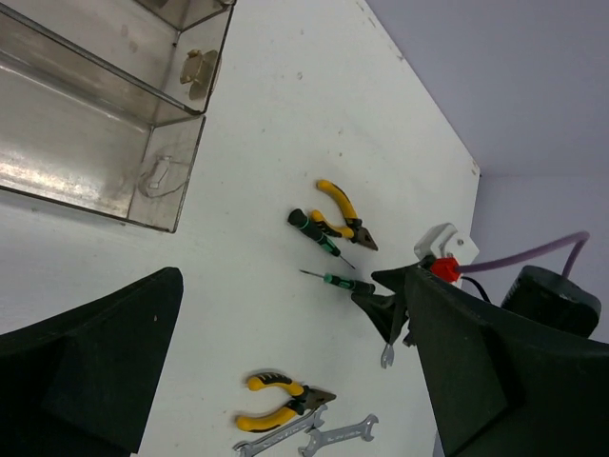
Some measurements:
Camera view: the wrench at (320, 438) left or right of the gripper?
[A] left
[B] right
B
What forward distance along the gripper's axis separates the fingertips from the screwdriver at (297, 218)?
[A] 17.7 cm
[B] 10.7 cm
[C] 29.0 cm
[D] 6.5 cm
A
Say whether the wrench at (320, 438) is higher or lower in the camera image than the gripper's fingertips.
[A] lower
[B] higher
A
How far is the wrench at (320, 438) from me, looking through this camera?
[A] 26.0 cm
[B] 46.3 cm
B
